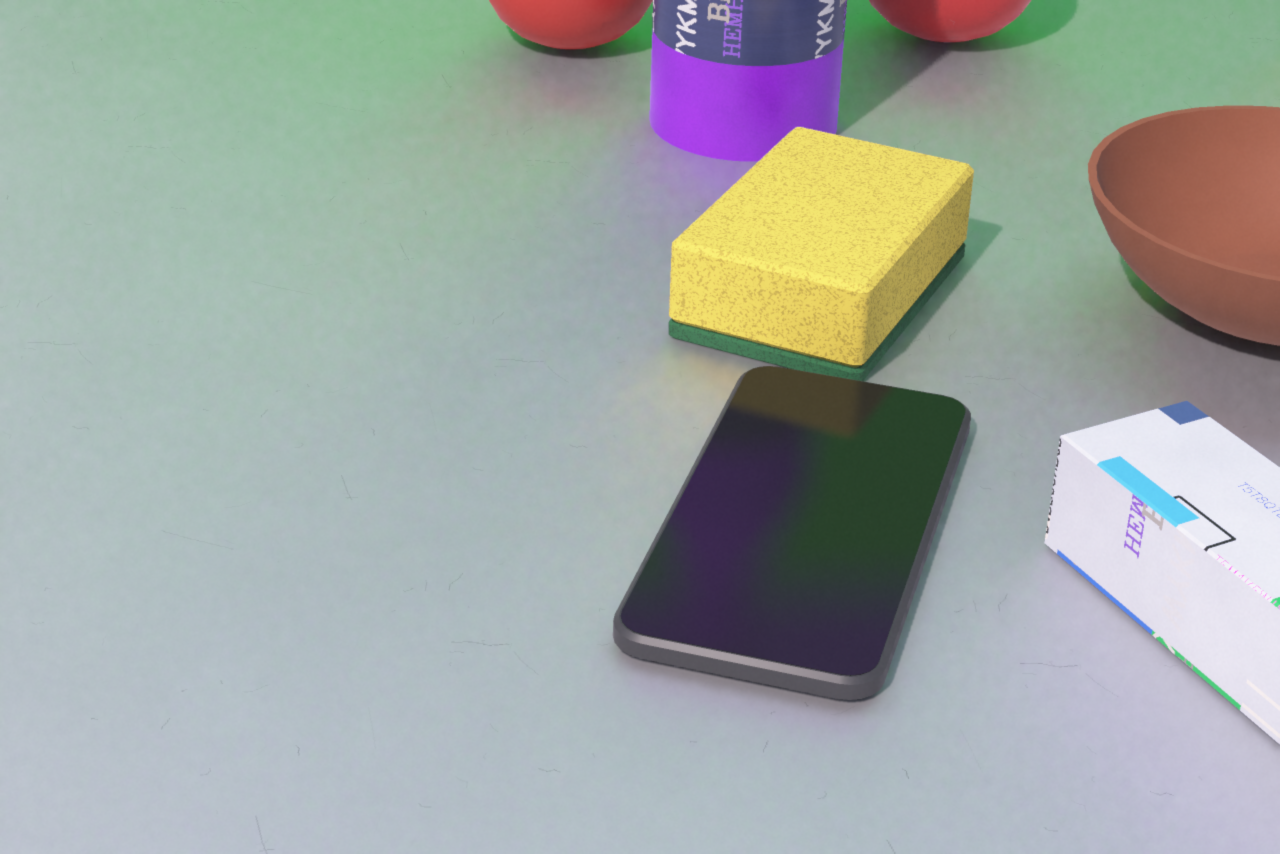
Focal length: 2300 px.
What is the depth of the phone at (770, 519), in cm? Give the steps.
Actual span ≈ 7.7 cm
Opposite edges: (680, 489), (921, 570)
Apparent span = √((921 − 680)² + (570 − 489)²) = 254 px
Distance = focal length × actual span / apparent span = 2300 × 7.7 / 254 = 69.7 cm
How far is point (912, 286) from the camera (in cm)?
77.8
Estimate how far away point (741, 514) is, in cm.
67.0
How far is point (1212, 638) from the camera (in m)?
0.61
